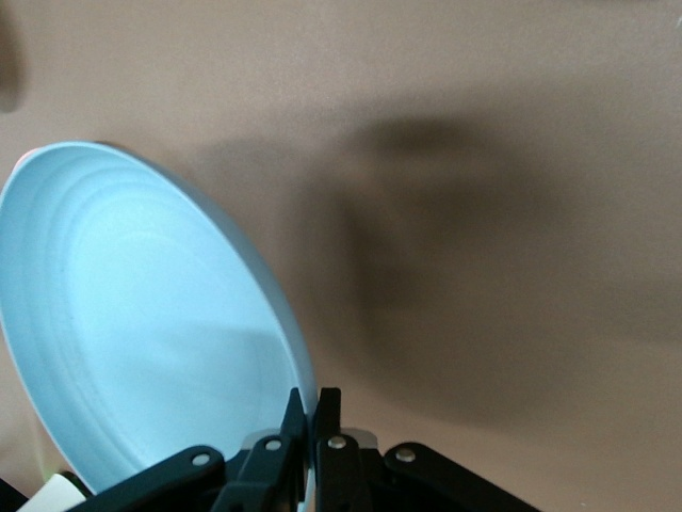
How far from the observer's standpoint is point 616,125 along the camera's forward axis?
0.611ft

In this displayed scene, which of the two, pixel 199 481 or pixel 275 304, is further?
pixel 275 304

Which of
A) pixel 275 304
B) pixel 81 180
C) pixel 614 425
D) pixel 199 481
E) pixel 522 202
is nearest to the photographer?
pixel 199 481

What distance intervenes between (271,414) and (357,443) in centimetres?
7.0

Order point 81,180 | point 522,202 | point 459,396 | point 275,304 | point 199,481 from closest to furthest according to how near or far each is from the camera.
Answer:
point 199,481 → point 275,304 → point 81,180 → point 522,202 → point 459,396

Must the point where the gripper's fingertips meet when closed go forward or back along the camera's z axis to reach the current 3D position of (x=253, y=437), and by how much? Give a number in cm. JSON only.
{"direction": "back", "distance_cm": 3.0}

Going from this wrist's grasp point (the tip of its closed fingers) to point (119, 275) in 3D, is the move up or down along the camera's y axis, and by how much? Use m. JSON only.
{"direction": "up", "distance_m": 0.051}

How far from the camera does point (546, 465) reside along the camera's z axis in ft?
0.89

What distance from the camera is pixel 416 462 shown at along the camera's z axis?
0.10m

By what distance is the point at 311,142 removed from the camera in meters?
0.27

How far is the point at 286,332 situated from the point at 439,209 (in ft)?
0.45

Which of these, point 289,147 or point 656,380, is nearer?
point 656,380

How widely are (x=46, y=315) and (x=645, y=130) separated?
0.30 meters

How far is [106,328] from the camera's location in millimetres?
209

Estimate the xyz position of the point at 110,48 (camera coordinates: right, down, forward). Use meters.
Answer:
(-0.185, -0.165, 0.323)

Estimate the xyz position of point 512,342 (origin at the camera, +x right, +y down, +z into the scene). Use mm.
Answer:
(103, 52, 251)

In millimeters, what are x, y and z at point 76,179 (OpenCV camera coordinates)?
(-110, -32, 169)

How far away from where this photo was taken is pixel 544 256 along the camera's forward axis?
0.732ft

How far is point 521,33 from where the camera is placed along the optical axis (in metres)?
0.19

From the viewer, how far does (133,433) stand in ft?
0.73

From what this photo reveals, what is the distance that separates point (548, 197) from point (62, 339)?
0.873 ft

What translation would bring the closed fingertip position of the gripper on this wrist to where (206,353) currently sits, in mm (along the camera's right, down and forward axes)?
(-51, -16, 22)

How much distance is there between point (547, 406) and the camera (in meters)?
0.25

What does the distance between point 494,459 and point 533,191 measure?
19.2 cm

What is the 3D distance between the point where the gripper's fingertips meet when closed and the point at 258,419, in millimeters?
36

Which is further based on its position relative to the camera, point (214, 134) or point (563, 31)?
point (214, 134)

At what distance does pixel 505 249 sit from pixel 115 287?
0.20 meters
